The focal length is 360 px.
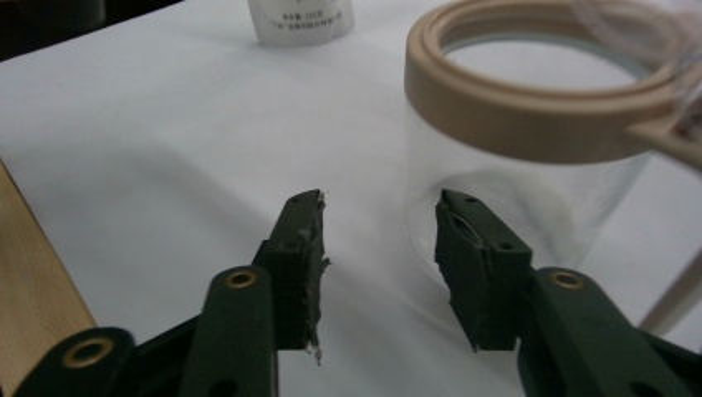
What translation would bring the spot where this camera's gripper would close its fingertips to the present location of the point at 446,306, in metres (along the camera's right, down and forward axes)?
(0.031, 0.039, 0.038)

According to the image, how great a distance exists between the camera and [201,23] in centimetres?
39.1

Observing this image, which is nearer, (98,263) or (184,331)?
(184,331)

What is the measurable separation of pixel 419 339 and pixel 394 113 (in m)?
0.156

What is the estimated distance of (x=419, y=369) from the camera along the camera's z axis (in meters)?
0.134

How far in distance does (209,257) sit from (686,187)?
24.2 centimetres

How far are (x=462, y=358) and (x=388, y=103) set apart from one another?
176 mm

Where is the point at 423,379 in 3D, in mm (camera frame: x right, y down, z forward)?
(27, 67, 132)

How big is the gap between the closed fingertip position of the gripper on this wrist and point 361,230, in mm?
69

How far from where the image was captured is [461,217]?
8.7 cm

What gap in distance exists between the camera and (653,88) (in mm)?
83

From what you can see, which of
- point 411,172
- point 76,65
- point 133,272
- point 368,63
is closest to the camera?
point 133,272

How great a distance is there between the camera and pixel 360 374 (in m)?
0.135

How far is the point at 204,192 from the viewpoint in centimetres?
20.9

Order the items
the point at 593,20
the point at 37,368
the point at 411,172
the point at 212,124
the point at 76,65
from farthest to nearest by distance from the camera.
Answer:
the point at 76,65 > the point at 212,124 > the point at 411,172 > the point at 593,20 > the point at 37,368

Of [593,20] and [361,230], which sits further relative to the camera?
[361,230]

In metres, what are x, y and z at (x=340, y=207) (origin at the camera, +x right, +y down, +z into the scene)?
(-0.005, 0.005, 0.192)

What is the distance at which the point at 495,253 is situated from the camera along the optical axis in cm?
7.2

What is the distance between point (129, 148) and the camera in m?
0.245

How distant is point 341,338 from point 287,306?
75 millimetres

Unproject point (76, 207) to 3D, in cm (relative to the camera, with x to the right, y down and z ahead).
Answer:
(-16.0, 0.6, 20.9)

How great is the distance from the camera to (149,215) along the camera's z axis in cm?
19.9

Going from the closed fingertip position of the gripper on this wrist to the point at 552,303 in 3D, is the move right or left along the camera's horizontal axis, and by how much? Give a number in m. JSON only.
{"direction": "right", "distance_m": 0.026}

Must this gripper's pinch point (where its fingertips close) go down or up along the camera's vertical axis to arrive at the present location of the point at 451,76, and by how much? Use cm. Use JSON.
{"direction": "up", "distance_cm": 3.9}

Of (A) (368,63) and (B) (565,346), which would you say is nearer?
(B) (565,346)

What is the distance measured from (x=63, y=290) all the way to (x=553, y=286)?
0.205 m

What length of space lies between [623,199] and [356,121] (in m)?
0.156
